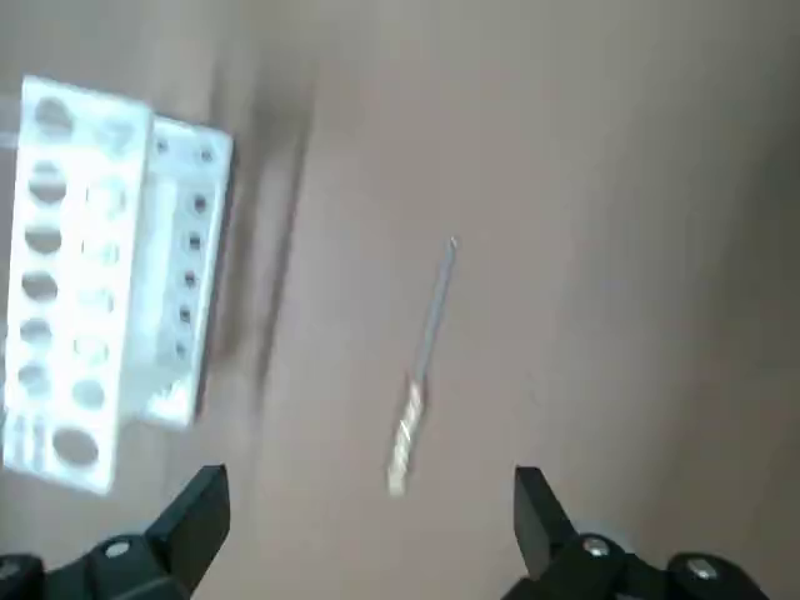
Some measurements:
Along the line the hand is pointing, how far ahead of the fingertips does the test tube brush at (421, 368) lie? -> Around 19.2 cm forward.
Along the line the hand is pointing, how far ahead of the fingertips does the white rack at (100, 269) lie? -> Around 11.3 cm forward.
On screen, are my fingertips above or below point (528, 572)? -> In the photo, the fingertips are above point (528, 572).
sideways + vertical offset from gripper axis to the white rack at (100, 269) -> Move 15.6 cm left and 6.0 cm up.
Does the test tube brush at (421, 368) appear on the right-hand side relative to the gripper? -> yep
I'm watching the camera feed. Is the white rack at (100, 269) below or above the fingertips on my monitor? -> The white rack at (100, 269) appears above the fingertips in the frame.
